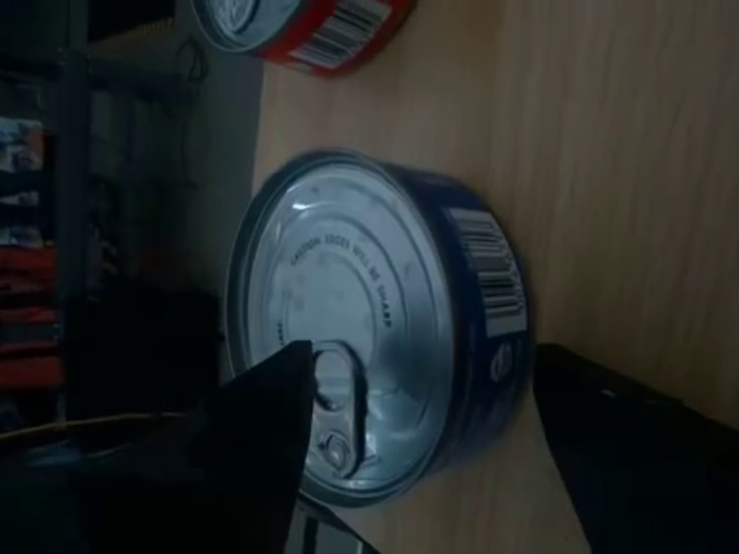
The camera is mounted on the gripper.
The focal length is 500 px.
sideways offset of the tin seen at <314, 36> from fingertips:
3.0 cm left
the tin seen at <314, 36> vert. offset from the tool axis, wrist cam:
7.2 cm up
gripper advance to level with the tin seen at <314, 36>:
5.5 cm
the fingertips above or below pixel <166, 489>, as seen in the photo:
above
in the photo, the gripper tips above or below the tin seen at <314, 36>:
below
